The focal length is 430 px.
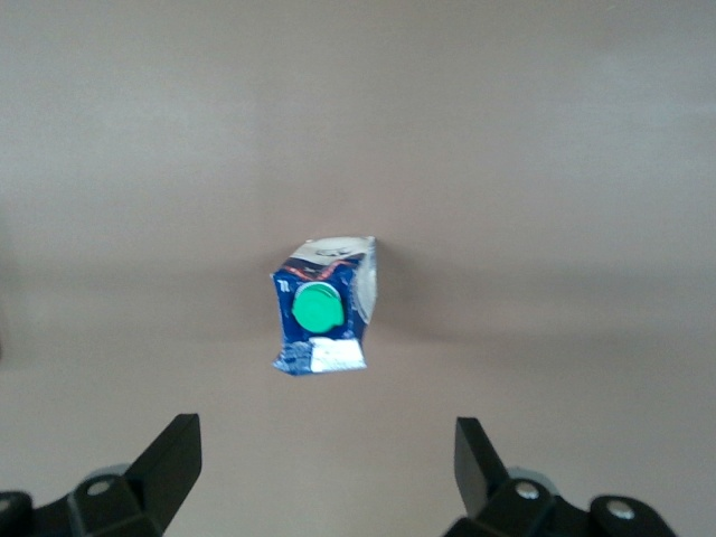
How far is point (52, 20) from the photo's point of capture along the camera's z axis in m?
0.450

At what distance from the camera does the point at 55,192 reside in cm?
48.8

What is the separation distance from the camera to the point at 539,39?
1.401 feet

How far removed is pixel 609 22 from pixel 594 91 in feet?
0.208

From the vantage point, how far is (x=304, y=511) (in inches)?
22.04

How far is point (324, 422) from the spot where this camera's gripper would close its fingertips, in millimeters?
389

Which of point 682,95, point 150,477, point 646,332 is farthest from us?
point 646,332

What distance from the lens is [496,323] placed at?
491mm

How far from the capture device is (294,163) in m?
0.467

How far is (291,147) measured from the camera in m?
0.463

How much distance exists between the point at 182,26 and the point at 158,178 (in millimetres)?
160

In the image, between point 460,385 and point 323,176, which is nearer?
point 323,176

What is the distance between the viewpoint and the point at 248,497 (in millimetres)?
560

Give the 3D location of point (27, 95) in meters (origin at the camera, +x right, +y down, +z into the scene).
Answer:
(-0.363, -0.190, 0.468)

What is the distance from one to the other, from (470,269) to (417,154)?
137mm

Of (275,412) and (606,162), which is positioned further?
(275,412)

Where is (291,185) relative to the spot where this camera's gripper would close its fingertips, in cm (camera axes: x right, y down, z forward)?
(-6.5, -15.2, 30.8)

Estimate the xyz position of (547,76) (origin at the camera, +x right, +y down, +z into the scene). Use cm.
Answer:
(18.9, -19.6, 43.4)

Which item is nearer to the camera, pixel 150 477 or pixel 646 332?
pixel 150 477

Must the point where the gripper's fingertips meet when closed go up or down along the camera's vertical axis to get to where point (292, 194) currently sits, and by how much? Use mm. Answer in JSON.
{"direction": "up", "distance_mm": 143}

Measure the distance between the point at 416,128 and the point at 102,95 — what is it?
1.115ft

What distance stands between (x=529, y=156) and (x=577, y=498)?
1.383 feet

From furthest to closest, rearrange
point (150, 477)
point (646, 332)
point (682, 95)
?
1. point (646, 332)
2. point (682, 95)
3. point (150, 477)

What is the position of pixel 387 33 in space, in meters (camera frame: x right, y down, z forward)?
(0.027, -0.239, 0.434)

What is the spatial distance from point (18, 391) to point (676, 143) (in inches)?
32.19

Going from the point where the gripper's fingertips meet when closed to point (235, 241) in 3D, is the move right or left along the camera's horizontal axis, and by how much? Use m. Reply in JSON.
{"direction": "left", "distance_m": 0.131}

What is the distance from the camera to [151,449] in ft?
0.412
